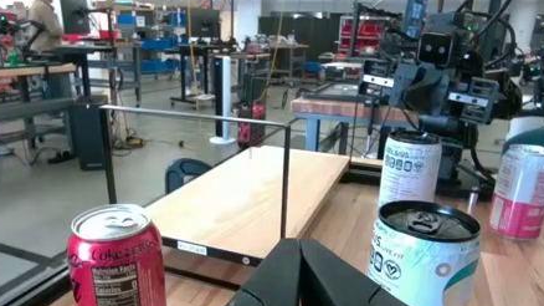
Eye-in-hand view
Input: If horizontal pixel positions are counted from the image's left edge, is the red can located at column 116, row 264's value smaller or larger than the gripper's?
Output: smaller
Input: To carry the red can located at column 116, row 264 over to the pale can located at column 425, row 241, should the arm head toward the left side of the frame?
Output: no
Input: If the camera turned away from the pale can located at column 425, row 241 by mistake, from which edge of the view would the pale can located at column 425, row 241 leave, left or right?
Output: right
